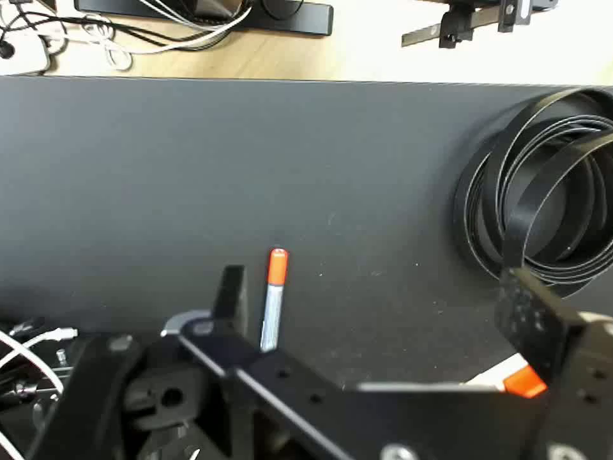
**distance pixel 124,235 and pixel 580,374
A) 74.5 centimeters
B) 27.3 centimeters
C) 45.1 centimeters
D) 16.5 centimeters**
C)

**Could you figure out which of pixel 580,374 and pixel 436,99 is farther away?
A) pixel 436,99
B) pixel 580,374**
A)

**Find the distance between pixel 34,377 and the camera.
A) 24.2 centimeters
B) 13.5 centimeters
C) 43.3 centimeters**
C)

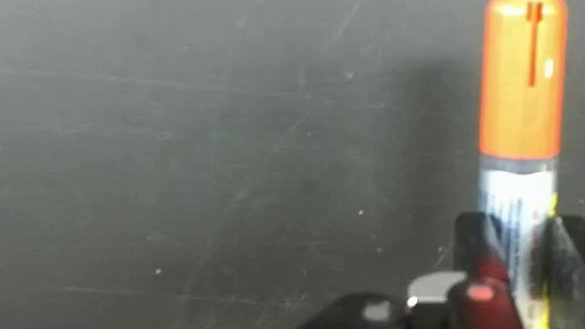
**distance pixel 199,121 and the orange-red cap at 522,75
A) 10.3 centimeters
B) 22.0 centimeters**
A)

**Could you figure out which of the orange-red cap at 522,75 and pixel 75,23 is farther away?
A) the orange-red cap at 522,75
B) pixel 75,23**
B)

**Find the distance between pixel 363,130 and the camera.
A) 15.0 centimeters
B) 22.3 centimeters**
B)

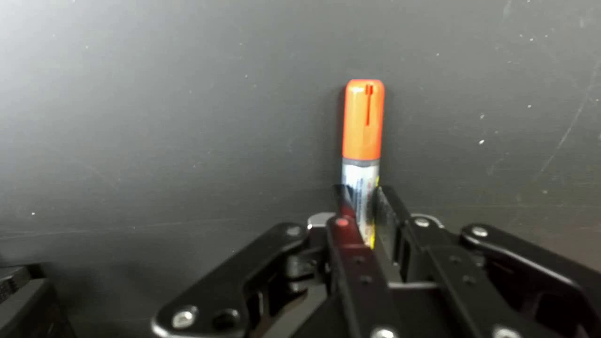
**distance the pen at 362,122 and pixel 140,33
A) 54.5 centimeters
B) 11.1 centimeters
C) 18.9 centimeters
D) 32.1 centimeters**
B)

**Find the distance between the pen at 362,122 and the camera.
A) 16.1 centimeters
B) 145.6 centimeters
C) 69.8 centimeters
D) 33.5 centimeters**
A)

